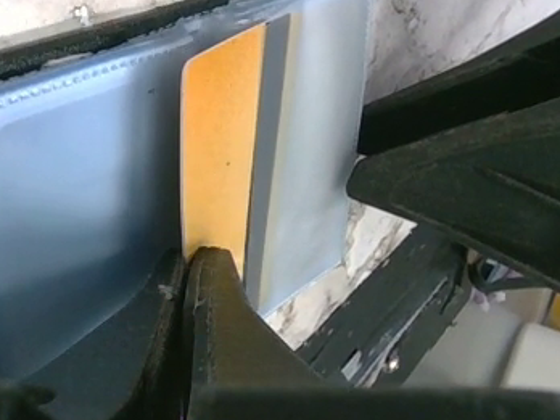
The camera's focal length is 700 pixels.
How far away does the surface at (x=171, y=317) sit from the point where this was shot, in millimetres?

105

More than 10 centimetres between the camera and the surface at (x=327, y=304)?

yep

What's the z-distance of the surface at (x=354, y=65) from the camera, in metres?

0.196

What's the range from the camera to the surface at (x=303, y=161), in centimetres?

19.1

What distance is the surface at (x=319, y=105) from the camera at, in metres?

0.186

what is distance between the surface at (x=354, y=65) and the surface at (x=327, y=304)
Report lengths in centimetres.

11.2

